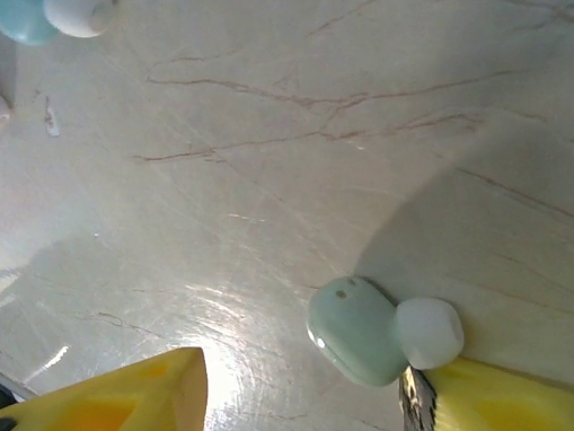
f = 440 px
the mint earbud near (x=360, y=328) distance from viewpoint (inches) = 3
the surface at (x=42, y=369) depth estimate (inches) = 9
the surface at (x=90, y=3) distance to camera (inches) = 3
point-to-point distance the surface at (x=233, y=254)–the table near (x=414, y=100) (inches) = 2
